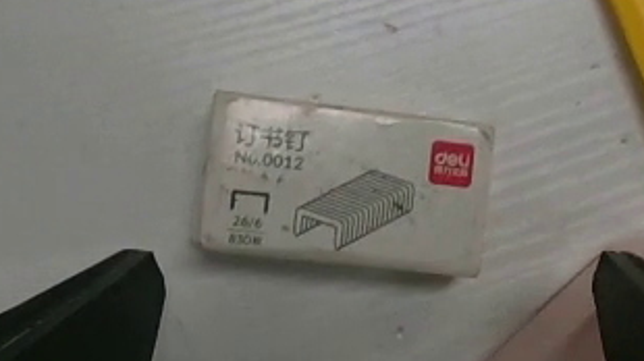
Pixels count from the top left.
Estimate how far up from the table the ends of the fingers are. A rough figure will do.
2 cm
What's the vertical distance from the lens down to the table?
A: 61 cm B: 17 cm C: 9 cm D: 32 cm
B
